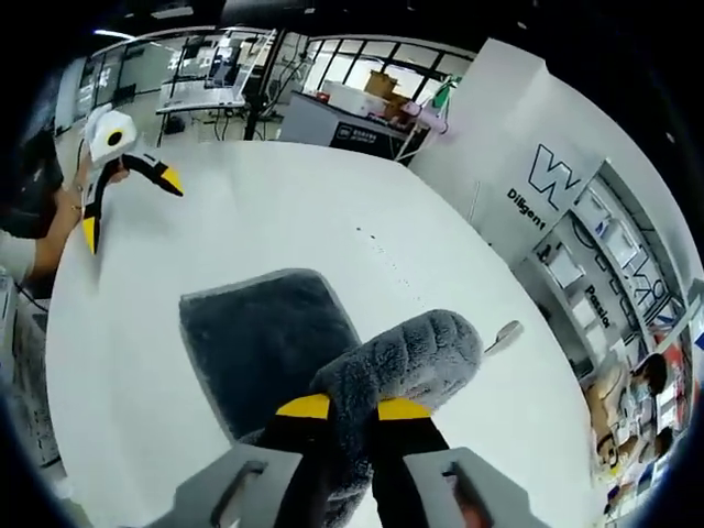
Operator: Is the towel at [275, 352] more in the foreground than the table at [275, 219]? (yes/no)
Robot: Yes
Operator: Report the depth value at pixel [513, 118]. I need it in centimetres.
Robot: I'd say 142.6 centimetres.
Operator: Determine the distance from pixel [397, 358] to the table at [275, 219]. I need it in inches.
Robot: Approximately 13.8 inches.
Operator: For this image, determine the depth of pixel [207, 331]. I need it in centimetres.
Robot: 18.8 centimetres.
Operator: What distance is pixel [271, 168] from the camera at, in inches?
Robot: Pixel [271, 168] sits about 19.3 inches away.
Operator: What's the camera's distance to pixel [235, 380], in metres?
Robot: 0.175 metres from the camera.
